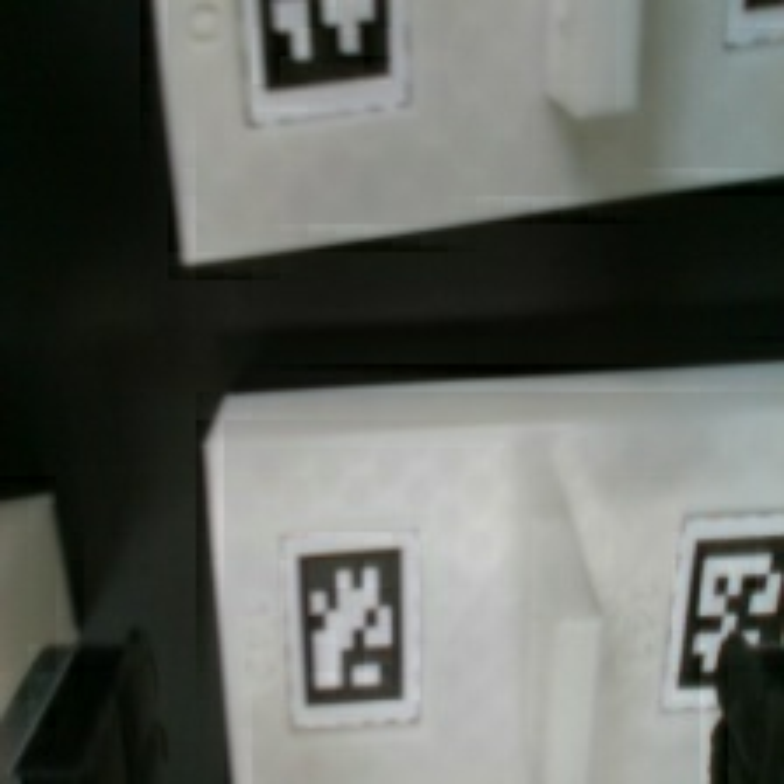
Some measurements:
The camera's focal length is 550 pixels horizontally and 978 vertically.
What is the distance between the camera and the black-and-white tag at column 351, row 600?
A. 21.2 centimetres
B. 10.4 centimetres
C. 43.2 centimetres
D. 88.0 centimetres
B.
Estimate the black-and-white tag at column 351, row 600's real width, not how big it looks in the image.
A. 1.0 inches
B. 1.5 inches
A.
